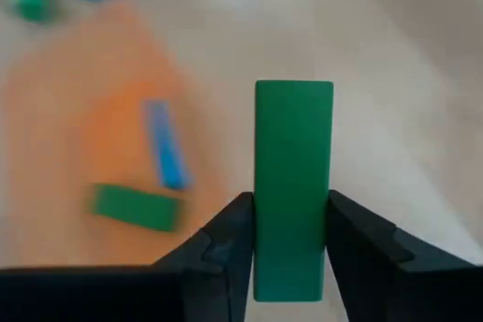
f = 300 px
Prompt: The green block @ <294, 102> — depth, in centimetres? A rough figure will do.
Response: Roughly 9 cm

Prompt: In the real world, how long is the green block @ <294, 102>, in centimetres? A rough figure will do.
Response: Roughly 7 cm

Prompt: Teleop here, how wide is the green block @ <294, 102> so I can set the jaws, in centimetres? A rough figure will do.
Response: Roughly 2 cm

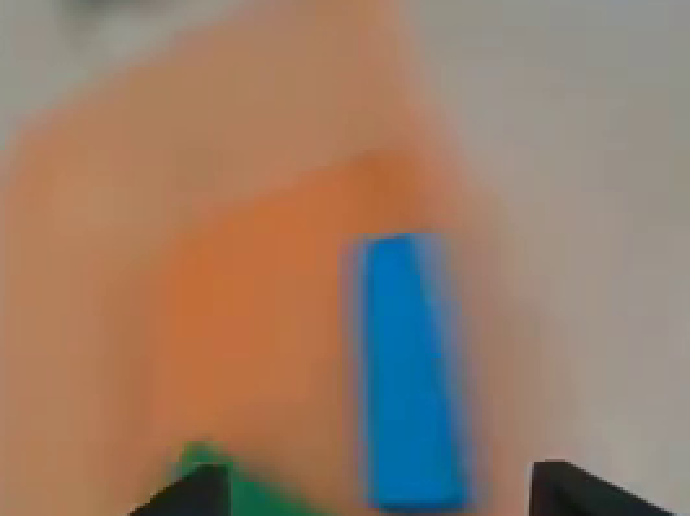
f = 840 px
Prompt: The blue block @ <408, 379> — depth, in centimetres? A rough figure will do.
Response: Roughly 22 cm

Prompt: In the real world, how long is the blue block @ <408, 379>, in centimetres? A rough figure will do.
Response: Roughly 8 cm

